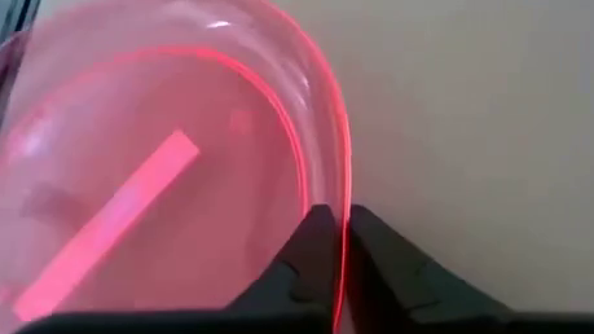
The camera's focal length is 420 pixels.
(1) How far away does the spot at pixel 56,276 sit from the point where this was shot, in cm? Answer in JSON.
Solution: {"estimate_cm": 15.1}
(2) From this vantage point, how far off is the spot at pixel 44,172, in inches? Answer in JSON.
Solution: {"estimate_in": 6.7}
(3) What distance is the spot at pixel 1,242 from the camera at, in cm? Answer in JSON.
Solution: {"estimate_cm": 16.7}
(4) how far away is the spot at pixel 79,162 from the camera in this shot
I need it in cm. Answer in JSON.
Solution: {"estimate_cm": 16.4}
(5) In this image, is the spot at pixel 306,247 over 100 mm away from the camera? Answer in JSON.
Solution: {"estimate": false}
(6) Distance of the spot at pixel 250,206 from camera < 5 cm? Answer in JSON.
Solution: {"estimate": false}
